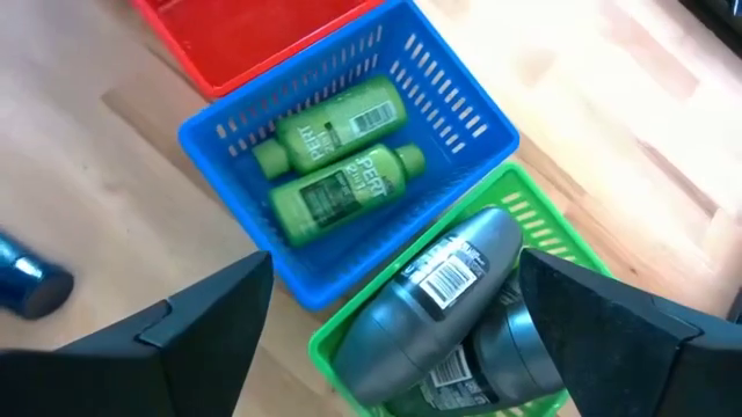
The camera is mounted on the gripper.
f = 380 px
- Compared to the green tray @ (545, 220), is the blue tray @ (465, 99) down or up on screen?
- Up
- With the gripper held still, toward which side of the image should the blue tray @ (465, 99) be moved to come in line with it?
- Left
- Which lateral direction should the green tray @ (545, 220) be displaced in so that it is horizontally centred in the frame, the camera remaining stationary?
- Left
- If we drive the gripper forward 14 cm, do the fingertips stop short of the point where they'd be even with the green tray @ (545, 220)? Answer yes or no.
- No
